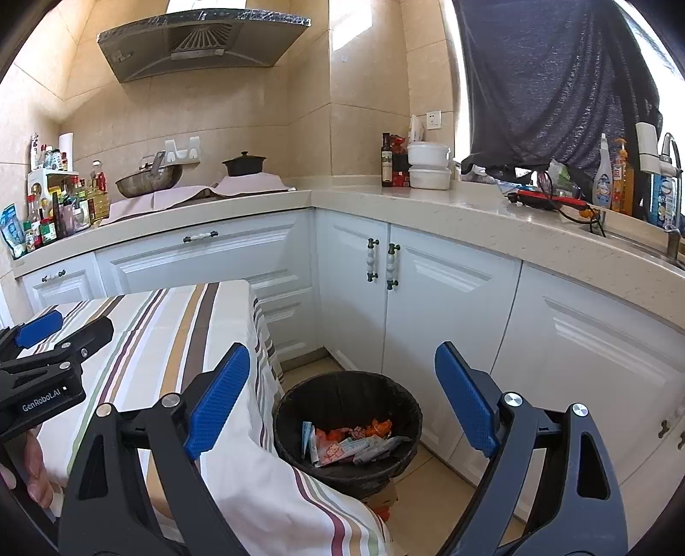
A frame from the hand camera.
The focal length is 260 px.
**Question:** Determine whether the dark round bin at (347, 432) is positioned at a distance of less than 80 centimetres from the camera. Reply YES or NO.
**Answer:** YES.

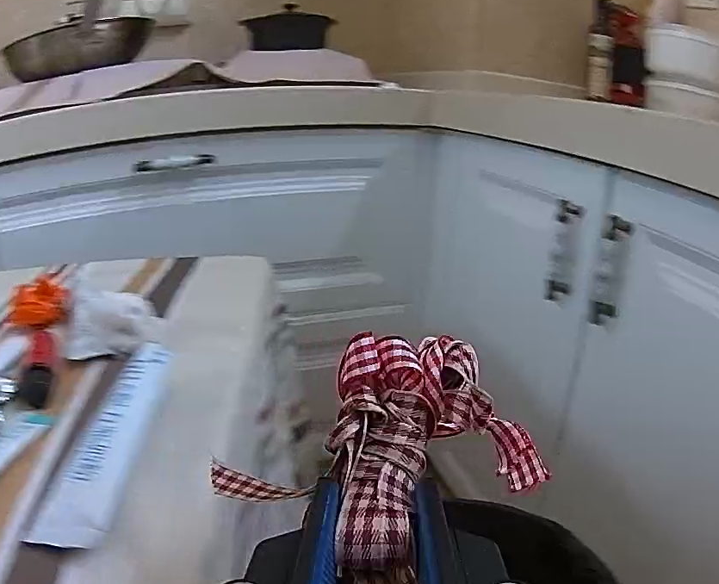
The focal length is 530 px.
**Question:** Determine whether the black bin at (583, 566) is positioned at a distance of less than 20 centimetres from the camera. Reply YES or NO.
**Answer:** NO.

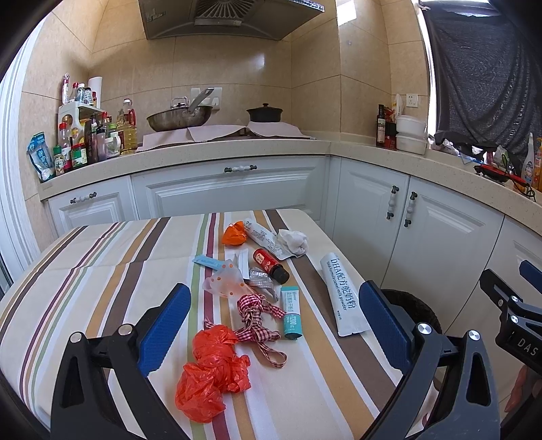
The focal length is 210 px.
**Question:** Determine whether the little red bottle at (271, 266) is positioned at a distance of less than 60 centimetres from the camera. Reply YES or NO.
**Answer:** YES.

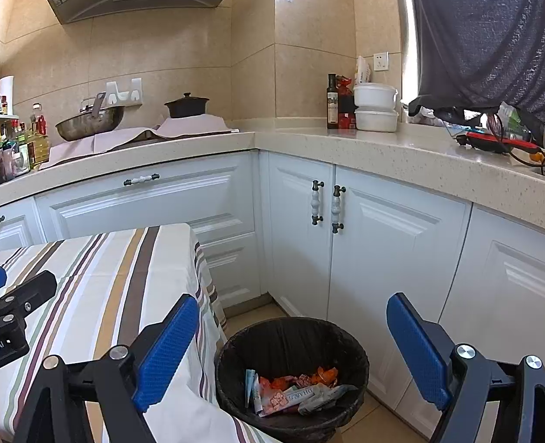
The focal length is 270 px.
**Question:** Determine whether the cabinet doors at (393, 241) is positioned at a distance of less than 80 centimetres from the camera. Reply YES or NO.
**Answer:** YES.

